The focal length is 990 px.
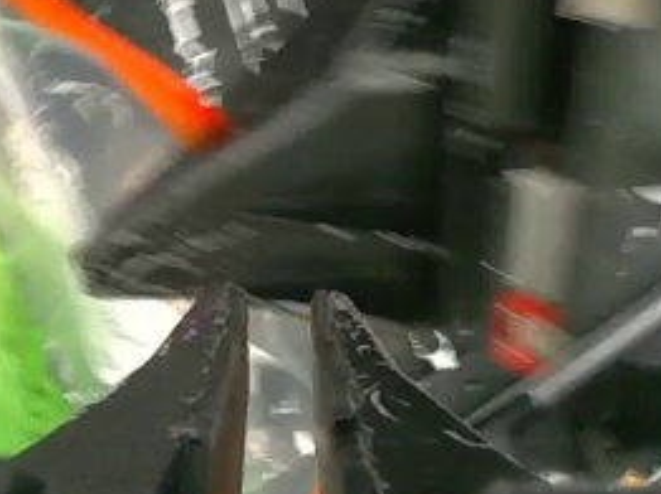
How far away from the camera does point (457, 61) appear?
0.16m

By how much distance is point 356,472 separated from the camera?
0.08m

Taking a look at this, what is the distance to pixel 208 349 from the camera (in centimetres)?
11.4

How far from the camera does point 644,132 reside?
162mm

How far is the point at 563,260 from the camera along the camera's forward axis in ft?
0.57

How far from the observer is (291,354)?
1.659ft

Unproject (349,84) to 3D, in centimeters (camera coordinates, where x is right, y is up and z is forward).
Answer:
(0.3, 2.8, 16.5)

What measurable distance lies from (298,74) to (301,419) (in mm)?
349

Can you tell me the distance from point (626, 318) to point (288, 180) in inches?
21.30

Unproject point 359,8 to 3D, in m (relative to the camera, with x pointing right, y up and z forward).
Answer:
(0.005, 0.041, 0.166)

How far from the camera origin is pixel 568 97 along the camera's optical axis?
0.524 feet

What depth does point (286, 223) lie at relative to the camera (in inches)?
7.70

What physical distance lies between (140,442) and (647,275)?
0.67 metres

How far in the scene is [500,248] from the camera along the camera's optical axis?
0.18 meters

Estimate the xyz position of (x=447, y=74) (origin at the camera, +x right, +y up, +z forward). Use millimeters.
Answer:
(20, 29, 165)

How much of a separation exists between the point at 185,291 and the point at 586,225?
3.38 inches

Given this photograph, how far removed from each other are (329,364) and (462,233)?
0.08 meters
